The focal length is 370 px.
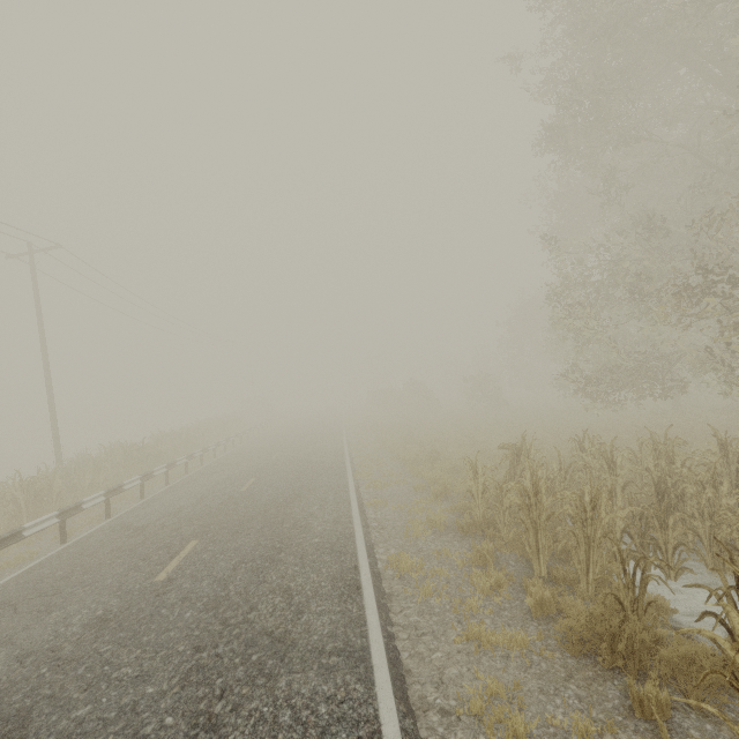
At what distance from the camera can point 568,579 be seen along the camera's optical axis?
563 centimetres

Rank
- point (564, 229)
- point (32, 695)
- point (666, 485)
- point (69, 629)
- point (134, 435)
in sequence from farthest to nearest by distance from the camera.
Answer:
1. point (134, 435)
2. point (564, 229)
3. point (666, 485)
4. point (69, 629)
5. point (32, 695)

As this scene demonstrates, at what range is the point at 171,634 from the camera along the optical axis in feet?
16.3

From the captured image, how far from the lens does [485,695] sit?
12.6 ft

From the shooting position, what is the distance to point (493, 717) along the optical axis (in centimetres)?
351

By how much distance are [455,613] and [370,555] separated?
2.16m

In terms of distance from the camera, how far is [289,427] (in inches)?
1352

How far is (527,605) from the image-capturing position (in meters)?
5.23

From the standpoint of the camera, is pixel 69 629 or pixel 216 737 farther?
pixel 69 629

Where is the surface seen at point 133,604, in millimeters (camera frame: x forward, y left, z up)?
(5805, 3710, -3691)

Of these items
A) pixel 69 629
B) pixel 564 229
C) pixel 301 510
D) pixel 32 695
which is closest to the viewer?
pixel 32 695

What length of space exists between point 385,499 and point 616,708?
7.47 meters

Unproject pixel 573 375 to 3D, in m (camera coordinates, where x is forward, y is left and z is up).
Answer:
(14.84, -8.18, -0.25)

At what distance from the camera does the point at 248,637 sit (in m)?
4.77

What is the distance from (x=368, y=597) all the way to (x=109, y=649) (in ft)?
11.3

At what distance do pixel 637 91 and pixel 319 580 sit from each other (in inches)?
723

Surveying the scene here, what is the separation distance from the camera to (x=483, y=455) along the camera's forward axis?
45.6ft

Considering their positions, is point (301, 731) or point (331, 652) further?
point (331, 652)

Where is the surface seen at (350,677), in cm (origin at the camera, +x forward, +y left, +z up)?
(403, 21, -336)

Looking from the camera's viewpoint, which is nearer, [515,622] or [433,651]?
[433,651]

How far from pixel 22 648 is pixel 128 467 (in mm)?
12710
